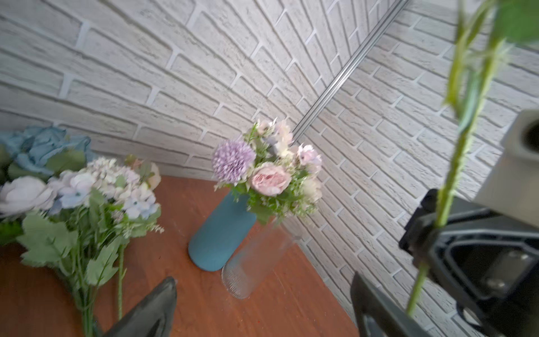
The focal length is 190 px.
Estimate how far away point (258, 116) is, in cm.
69.8
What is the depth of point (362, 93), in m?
0.765
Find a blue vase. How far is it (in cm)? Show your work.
Position in the image: (217, 238)
Endpoints: (207, 219), (239, 243)
Span in pixels = sqrt((239 - 207)^2 + (243 - 219)^2) = 40 px
Real span ≈ 8.6 cm
Distance from the camera = focal length * real span / span in pixels = 190 * 8.6 / 40 = 40.9 cm
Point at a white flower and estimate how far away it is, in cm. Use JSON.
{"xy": [311, 186], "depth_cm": 31.8}
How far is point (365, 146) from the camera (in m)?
0.739
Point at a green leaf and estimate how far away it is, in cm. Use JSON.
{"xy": [100, 269], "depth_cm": 26.4}
